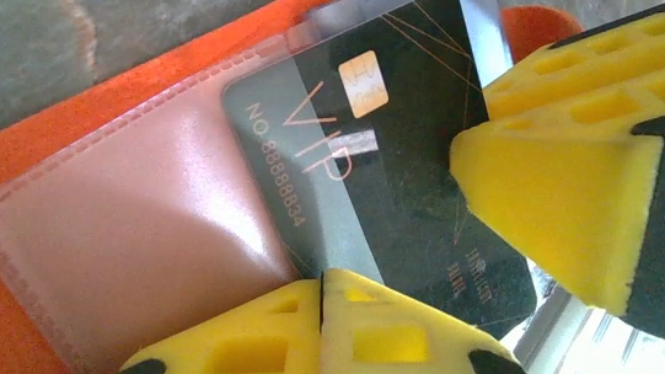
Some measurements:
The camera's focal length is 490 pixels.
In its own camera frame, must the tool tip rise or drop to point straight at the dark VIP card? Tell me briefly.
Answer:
Up from the camera's view.
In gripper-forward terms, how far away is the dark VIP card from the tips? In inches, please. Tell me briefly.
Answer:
Something like 0.5 in.
